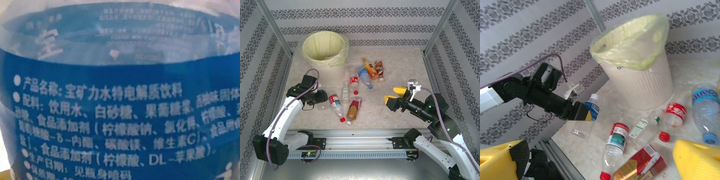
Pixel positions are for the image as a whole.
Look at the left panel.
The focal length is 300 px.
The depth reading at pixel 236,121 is 6 centimeters.
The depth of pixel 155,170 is 5 centimeters.
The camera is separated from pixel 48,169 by 6 centimeters.
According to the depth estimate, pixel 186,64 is 5 centimeters from the camera.
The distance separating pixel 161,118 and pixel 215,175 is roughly 2 centimeters.
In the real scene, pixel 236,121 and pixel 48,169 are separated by 4 centimeters, point to point.
